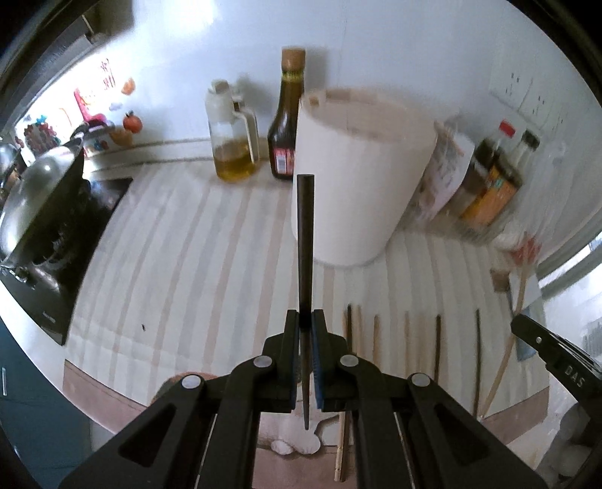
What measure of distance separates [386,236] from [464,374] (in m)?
0.25

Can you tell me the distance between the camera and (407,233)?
0.36 meters

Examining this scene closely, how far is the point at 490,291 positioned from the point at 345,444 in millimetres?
353

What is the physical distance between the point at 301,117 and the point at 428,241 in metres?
0.30

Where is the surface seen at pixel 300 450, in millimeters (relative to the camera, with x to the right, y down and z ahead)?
(-4, 227, 197)

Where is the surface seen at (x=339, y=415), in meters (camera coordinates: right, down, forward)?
(0.042, 0.189, 0.223)

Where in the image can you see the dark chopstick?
[304, 241]

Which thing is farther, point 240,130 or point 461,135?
point 240,130

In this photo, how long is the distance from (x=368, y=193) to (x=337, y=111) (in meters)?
0.08

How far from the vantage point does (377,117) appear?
179 millimetres

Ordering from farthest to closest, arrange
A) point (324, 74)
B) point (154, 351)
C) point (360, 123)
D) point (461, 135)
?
point (324, 74) → point (154, 351) → point (461, 135) → point (360, 123)

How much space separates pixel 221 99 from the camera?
0.831 feet

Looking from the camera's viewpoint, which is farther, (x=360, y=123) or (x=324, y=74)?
(x=324, y=74)

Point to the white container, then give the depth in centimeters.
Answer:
[361,176], 18.2 centimeters

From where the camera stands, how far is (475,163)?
0.998 feet

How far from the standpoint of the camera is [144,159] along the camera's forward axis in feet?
1.34

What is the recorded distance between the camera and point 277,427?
21.1 centimetres

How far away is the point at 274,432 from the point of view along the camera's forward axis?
20.8 centimetres

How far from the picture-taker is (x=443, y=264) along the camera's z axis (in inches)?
13.31
